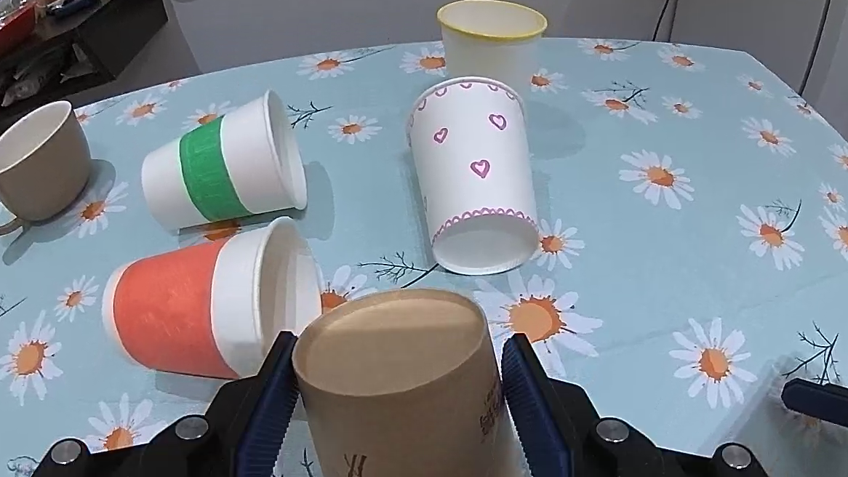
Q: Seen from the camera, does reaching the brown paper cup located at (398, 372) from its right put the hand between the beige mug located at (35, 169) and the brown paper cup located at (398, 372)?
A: no
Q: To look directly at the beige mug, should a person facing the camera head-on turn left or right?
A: right
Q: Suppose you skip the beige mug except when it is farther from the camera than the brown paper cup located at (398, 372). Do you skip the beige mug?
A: no
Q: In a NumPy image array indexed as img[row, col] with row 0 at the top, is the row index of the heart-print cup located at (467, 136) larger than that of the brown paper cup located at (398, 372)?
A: no
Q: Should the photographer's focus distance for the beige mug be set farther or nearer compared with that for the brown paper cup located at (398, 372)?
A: farther
